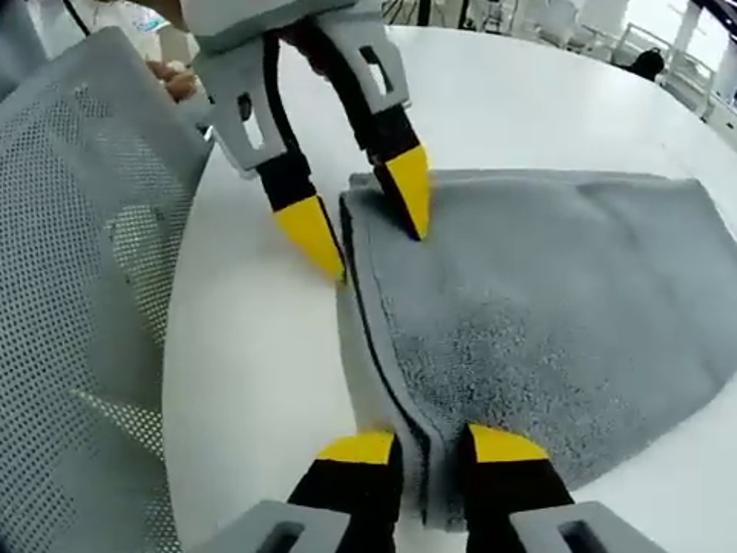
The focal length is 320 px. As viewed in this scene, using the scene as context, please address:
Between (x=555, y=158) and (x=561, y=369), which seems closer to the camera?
(x=561, y=369)

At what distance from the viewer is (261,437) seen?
0.122m

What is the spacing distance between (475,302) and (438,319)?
0.020m

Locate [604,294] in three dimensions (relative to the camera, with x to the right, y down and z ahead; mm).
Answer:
(125, 9, 140)

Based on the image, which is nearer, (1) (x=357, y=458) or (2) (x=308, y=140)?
(1) (x=357, y=458)

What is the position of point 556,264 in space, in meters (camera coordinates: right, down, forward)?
(0.100, -0.007, 0.153)

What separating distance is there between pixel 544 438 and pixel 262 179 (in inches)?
6.47

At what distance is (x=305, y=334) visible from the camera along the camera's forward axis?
0.491 ft

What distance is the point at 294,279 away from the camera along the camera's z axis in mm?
168

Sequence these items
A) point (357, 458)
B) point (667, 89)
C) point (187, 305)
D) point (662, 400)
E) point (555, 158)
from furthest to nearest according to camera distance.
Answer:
point (667, 89), point (555, 158), point (187, 305), point (662, 400), point (357, 458)

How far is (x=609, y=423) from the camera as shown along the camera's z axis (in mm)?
104

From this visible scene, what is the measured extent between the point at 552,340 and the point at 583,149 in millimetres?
238

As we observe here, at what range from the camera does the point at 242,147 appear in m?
0.131

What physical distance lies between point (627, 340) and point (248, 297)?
0.650ft

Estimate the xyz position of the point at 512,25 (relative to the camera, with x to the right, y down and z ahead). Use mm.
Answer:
(1272, -2511, 2244)

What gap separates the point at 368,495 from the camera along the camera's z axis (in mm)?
66

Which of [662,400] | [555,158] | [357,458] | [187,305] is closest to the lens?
[357,458]

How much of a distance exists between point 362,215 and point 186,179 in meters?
0.159

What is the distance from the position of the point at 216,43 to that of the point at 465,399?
7.18 inches

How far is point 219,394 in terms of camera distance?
133mm

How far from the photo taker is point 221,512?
101 mm

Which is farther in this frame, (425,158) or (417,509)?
(425,158)

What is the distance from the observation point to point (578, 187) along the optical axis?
188 mm
